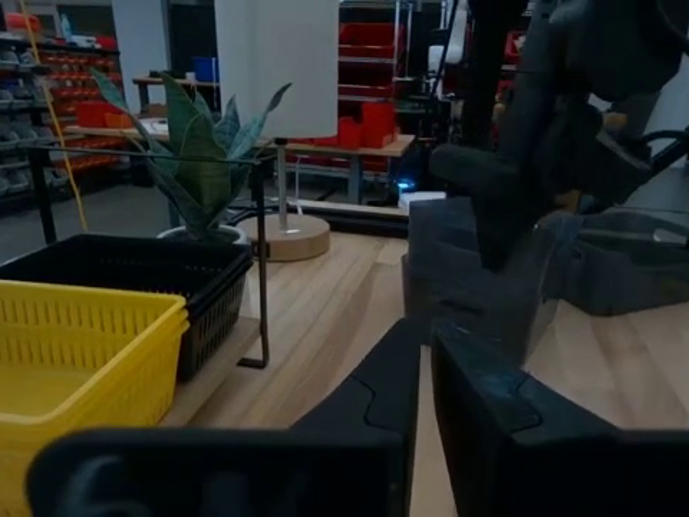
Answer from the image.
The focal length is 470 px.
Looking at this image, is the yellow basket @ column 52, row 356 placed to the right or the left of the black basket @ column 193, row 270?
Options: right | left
left

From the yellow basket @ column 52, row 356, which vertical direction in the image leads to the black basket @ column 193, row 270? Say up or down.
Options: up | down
up

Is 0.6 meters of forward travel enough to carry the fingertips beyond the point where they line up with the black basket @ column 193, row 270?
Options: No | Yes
Yes

